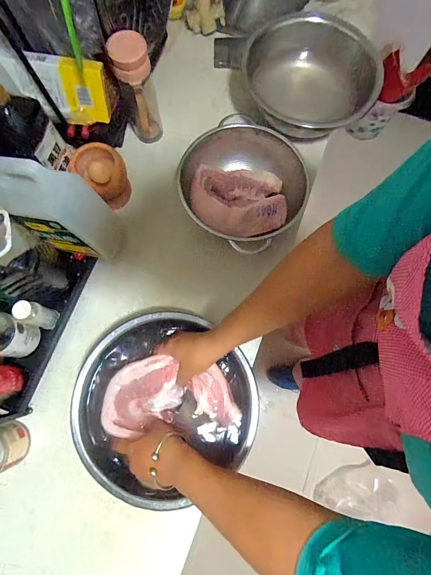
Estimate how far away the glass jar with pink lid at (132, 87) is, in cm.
59.8
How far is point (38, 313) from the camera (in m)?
0.520
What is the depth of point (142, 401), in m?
0.494
